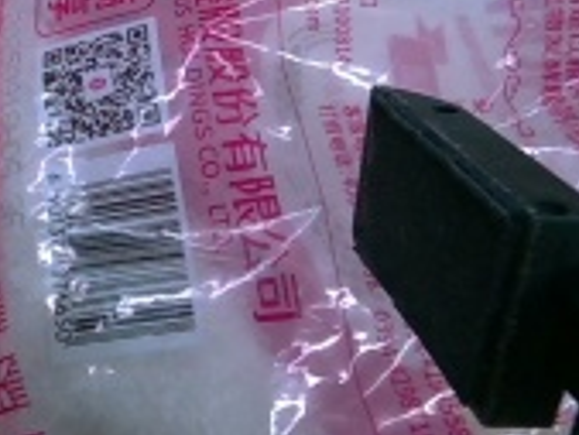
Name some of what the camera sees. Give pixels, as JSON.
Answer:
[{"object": "bag", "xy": [200, 77]}]

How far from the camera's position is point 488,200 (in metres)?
0.077

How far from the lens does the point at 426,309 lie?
0.297ft

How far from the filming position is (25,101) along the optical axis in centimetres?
13.2

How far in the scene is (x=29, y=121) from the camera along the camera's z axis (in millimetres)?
130

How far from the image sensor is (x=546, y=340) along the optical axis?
0.080m

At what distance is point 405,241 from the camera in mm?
92

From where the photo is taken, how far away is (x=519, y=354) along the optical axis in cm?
8.0

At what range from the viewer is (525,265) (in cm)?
7.5

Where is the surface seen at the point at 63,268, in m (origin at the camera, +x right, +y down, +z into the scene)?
(-0.036, 0.008, 0.115)
